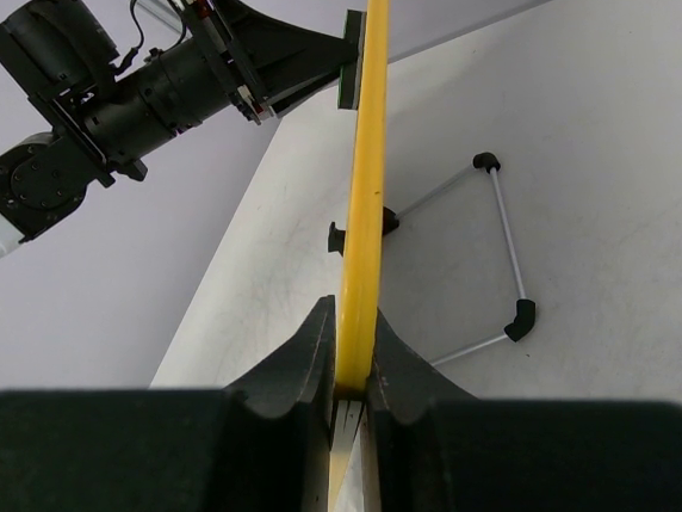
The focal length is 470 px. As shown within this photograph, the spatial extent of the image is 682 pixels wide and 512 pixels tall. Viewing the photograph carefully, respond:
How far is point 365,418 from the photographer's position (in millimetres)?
102

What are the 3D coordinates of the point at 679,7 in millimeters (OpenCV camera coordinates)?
(214, -157, 288)

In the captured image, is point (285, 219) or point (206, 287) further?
point (206, 287)

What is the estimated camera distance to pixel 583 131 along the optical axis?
0.996 feet

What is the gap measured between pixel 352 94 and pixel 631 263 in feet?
0.770

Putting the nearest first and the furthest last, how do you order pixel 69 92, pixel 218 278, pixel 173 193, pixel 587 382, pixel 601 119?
pixel 587 382
pixel 601 119
pixel 69 92
pixel 218 278
pixel 173 193

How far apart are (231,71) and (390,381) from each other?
0.314 m

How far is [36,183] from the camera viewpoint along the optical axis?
1.109 ft

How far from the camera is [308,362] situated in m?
0.097

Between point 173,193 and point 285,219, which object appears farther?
point 173,193

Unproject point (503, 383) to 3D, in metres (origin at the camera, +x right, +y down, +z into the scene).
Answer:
(0.095, 0.074, 0.268)

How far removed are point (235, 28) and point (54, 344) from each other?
63.3 cm

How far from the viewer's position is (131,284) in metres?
0.789

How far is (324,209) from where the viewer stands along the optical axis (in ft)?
1.799

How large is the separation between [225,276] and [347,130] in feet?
0.974

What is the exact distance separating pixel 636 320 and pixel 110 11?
0.821 m

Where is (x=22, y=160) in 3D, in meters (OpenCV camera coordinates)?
(-0.227, -0.068, 0.333)

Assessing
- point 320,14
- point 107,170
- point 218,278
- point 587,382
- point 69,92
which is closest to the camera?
point 587,382

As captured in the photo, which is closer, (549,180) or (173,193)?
(549,180)

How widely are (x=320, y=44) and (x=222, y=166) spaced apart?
0.526 metres

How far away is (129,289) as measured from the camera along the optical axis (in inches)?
31.03

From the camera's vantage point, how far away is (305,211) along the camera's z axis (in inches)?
23.21

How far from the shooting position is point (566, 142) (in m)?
0.310
